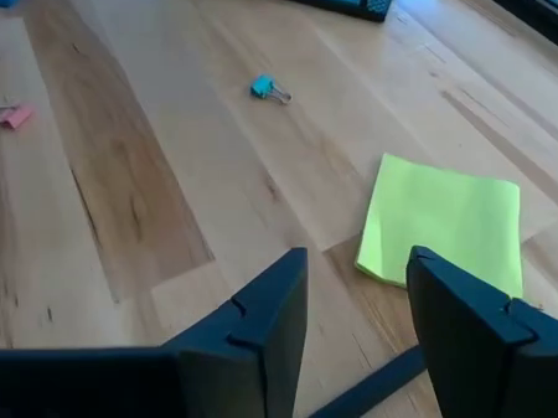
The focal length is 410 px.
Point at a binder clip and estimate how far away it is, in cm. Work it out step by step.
Location: (265, 89)
Edge pixels: (256, 81), (280, 102)
Size in pixels = √((280 − 256)² + (102 − 81)²) = 32 px
Real size ≈ 2.0 cm
Distance = focal length × real size / size in pixels = 410 × 2.0 / 32 = 25.6 cm
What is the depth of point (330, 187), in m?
0.213
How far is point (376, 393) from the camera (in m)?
0.153
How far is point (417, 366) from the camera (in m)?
0.162
